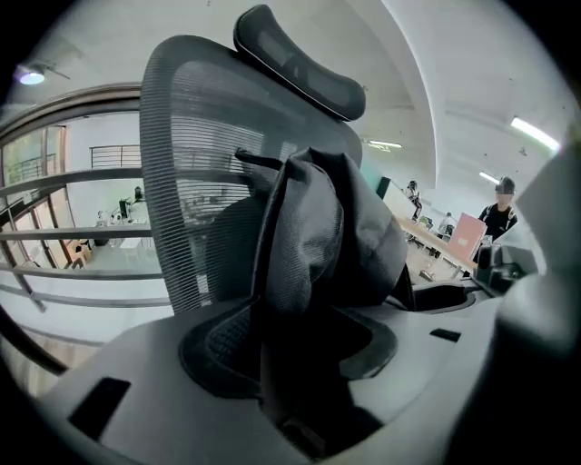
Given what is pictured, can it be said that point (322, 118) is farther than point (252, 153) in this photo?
Yes

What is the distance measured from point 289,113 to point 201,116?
15.8 cm

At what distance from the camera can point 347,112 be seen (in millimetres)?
274

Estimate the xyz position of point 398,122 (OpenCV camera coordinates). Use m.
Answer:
(2.972, -2.979, 2.581)

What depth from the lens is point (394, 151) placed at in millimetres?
3783

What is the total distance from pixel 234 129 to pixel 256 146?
1.67 inches

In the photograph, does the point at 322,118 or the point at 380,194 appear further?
the point at 380,194

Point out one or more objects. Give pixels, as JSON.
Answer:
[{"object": "bag", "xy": [318, 235]}, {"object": "person", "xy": [502, 205]}]

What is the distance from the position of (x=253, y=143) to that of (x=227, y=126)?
4.8 centimetres

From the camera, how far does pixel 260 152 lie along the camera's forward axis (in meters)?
0.200

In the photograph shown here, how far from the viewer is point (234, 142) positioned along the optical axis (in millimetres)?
170

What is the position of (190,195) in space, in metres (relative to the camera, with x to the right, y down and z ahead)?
(-0.123, -0.043, 0.145)

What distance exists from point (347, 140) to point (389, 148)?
18.244 feet

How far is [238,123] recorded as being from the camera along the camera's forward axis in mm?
164

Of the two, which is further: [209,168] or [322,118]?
[322,118]

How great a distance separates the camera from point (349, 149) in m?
0.339

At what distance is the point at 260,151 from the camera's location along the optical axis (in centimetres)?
20.1

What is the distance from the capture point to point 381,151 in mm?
4213
